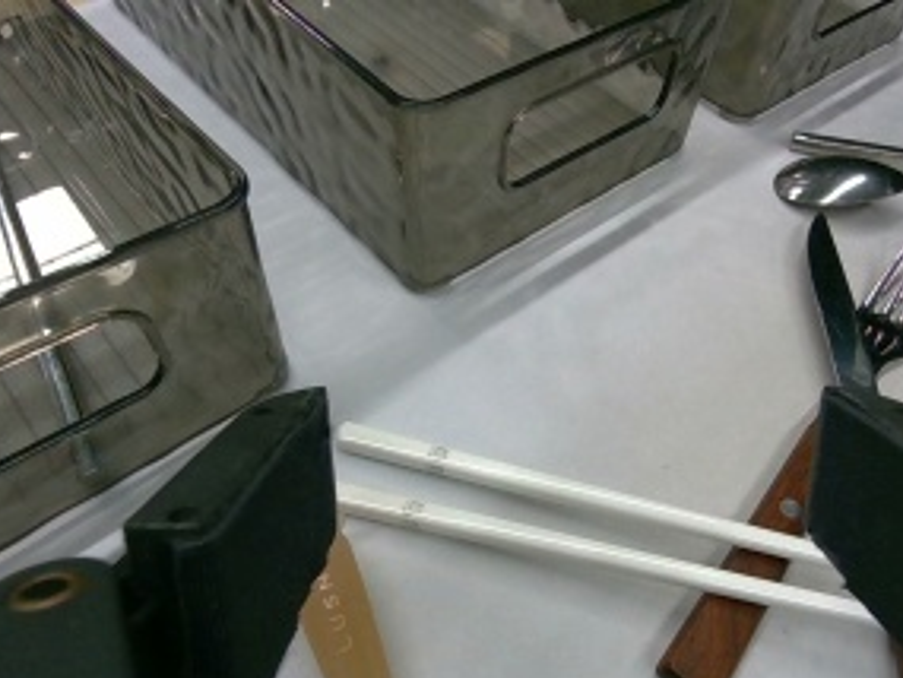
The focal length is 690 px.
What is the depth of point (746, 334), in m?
0.248
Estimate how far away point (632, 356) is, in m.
0.238
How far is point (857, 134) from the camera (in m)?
0.327
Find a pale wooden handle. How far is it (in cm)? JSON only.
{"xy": [356, 666], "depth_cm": 16.2}
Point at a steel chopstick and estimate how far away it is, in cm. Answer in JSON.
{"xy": [11, 232], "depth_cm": 24.3}
